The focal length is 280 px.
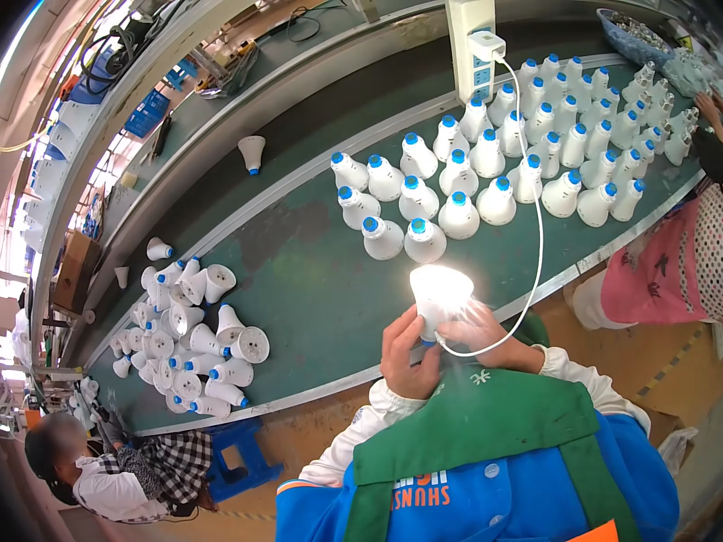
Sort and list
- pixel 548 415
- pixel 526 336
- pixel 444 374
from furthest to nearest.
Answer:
pixel 526 336
pixel 444 374
pixel 548 415

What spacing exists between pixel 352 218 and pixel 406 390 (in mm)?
278

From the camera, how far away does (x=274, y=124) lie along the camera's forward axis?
23.85 inches

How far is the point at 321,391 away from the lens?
17.16 inches

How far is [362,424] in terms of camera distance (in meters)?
0.327

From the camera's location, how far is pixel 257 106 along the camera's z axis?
56.0cm

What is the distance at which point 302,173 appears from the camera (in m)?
0.533

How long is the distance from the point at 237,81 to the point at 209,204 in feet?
1.552

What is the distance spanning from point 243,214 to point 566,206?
2.060 feet

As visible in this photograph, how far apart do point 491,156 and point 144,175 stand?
4.198ft

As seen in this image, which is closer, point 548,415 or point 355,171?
point 548,415

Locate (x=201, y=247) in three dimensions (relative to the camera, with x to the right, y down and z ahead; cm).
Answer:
(-39.6, -6.1, 60.1)

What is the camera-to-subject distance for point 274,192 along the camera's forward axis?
549 mm

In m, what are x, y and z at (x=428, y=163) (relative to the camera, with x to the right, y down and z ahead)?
(0.111, -0.179, 0.428)

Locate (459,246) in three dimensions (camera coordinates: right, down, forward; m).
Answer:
(0.152, -0.039, 0.412)

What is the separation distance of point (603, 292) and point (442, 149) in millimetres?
701

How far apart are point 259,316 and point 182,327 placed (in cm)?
17.9

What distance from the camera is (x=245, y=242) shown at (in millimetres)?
555

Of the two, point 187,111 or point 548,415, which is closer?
point 548,415

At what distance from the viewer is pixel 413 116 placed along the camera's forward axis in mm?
475

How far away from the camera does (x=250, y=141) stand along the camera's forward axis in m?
0.545

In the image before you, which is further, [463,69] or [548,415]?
[463,69]

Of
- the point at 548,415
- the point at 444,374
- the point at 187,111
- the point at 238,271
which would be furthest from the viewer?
the point at 187,111
